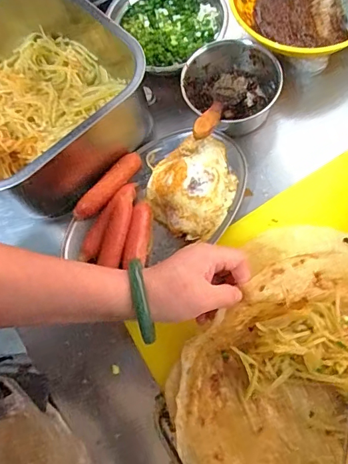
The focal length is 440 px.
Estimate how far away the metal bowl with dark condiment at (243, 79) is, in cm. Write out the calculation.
Endpoints: (180, 86), (282, 86)
Real size ≈ 13.2 cm
Apparent size = 282 - 180 = 102 px
Distance from the camera = focal length * real size / apparent size = 440 * 13.2 / 102 = 56.9 cm
